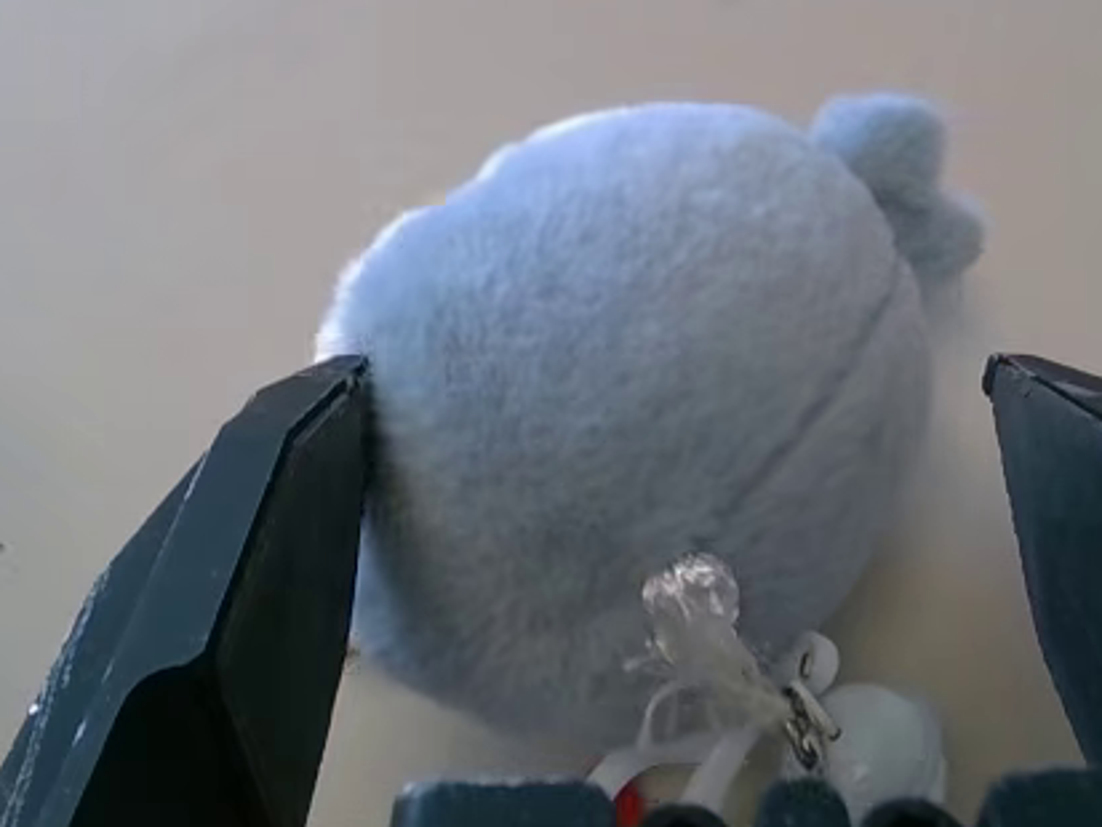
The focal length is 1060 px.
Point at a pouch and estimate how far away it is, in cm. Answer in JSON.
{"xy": [644, 404], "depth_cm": 11.1}
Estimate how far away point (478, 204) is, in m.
0.123
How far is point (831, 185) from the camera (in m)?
0.120
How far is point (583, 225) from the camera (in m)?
0.116
